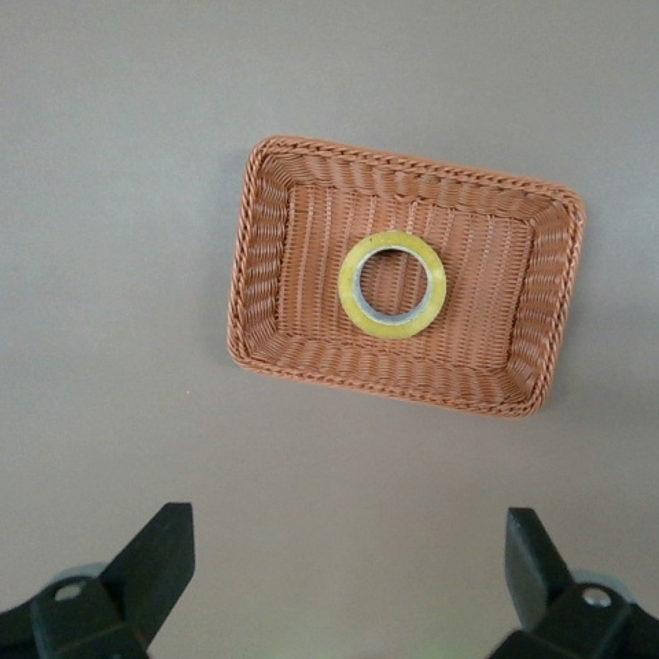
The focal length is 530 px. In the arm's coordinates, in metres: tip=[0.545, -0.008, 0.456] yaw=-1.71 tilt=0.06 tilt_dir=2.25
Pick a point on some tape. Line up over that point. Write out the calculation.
Tape: pixel (375, 323)
Going straight down, the gripper lands at: (392, 339)
Error right in the image ≈ -0.018 m
Error up in the image ≈ 0.019 m
Image right, in the arm's axes = (cos(yaw), sin(yaw)) = (cos(-1.71), sin(-1.71)) = (-0.139, -0.990)
Image up, in the arm's axes = (-sin(yaw), cos(yaw)) = (0.990, -0.139)
Move = error right * image right + error up * image up = -0.018 * (-0.139, -0.990) + 0.019 * (0.990, -0.139) = (0.021, 0.015) m
Target = tip + move = (0.545, -0.008) + (0.021, 0.015) = (0.566, 0.007) m
Distance to move = sqrt(0.021^2 + 0.015^2) = 0.026 m
Already lined up (within 0.02 m)? 0.026 >= 0.02, so no
